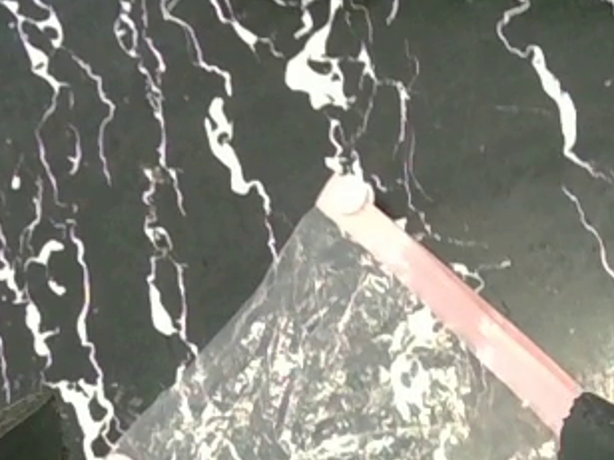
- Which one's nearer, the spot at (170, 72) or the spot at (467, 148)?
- the spot at (467, 148)
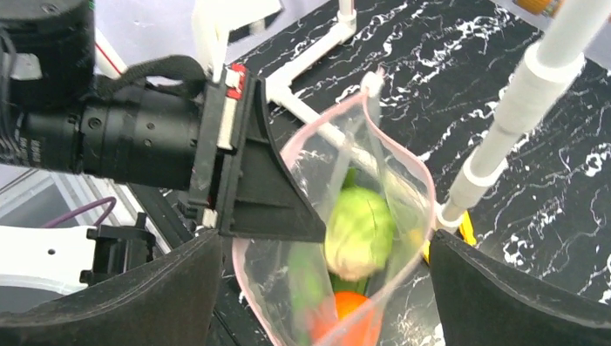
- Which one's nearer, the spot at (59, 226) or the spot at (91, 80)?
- the spot at (91, 80)
